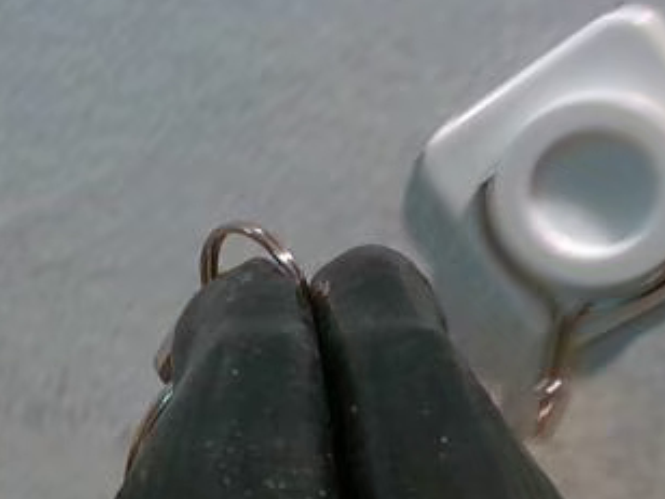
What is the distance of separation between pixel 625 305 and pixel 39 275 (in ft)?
0.370

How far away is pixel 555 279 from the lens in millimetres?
136

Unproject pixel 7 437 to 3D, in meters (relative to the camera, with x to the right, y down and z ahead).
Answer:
(-0.073, 0.042, 0.189)

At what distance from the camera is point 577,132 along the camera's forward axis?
13.2 cm

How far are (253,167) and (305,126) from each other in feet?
0.041

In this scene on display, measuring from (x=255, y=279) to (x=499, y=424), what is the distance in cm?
3.4

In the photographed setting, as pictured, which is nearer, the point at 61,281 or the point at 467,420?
the point at 467,420

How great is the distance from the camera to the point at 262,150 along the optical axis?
156mm

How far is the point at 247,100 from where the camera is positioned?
155mm

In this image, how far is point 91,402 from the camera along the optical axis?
0.591 ft

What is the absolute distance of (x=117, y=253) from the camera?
170 millimetres

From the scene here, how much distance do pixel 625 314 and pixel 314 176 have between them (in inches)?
2.19

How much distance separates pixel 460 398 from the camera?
6.9 cm

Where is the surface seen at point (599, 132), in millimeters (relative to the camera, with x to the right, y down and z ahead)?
(39, -17, 132)

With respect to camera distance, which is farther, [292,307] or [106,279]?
[106,279]

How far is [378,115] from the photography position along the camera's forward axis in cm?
14.8

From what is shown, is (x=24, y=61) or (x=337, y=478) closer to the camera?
(x=337, y=478)
